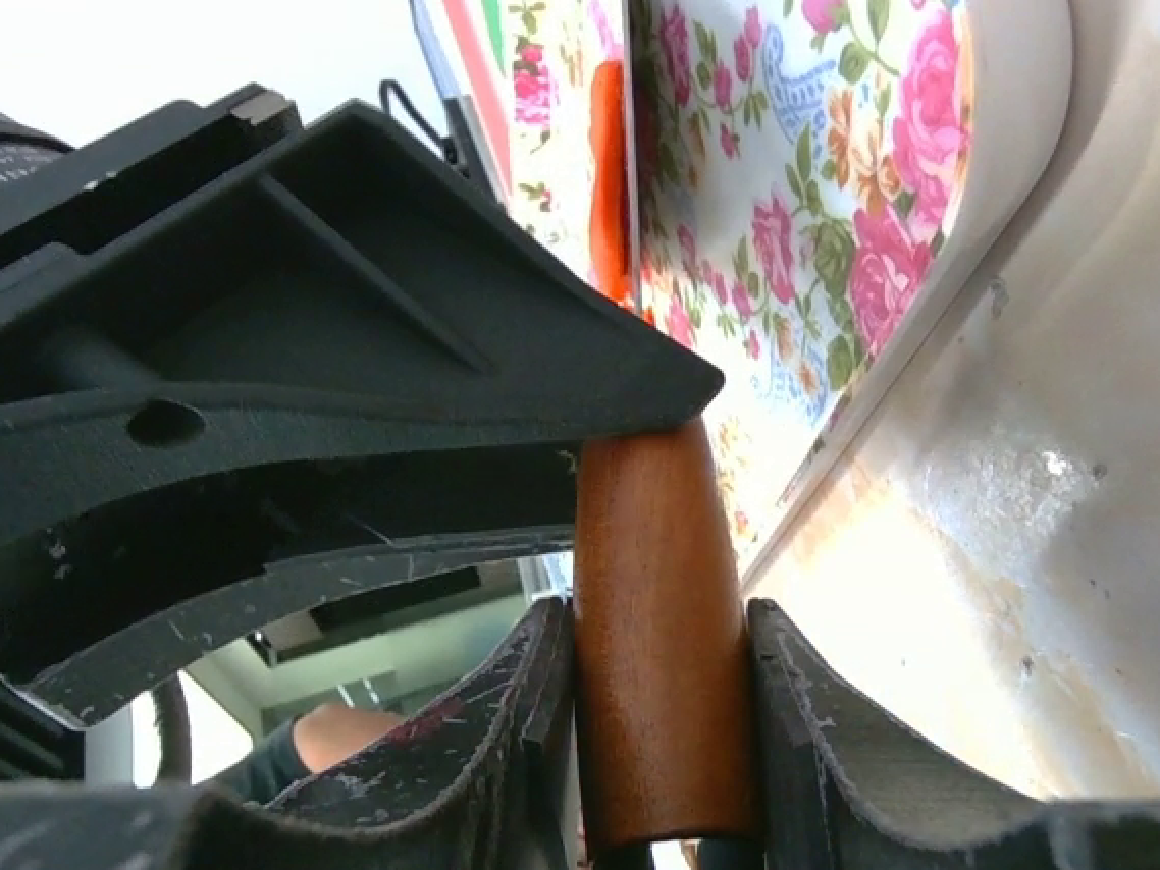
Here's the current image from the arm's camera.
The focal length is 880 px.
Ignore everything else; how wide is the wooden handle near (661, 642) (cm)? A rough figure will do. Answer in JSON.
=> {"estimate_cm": 2}
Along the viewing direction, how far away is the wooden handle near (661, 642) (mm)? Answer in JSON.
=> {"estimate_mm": 118}
